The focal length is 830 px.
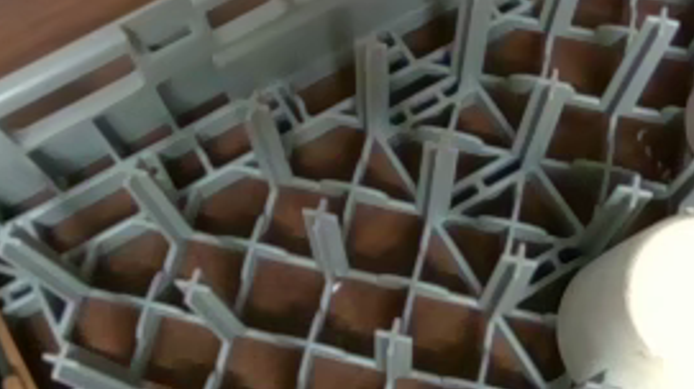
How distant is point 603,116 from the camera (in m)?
0.406

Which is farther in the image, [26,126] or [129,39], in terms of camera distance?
[26,126]

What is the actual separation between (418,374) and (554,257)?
0.081 meters

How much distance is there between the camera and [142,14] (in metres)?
0.337

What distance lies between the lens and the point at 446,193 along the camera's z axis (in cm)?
37.7

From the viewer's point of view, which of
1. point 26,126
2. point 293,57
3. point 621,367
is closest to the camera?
point 621,367

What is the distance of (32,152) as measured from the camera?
37.0 centimetres

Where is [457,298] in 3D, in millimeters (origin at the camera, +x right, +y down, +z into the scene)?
(50, 47, 374)

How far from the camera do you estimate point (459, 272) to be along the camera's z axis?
38.3 centimetres

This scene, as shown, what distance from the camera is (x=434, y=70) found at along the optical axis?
16.34 inches

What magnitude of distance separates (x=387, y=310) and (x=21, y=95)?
0.183 metres

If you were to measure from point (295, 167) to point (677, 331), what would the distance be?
20.2cm

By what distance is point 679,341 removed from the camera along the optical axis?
10.73 inches

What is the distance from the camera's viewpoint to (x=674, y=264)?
281 millimetres

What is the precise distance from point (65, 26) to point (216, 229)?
0.503ft

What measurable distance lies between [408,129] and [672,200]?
0.129 meters

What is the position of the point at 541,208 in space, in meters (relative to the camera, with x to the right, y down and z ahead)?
(0.092, 0.007, 0.390)

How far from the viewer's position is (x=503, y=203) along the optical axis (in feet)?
1.281

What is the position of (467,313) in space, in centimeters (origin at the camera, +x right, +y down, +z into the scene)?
(5.5, 5.4, 37.6)

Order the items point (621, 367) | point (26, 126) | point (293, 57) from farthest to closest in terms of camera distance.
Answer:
point (293, 57) > point (26, 126) > point (621, 367)

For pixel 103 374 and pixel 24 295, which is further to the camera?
pixel 24 295

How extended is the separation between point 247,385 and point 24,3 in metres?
0.251

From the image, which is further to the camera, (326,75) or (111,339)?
(326,75)
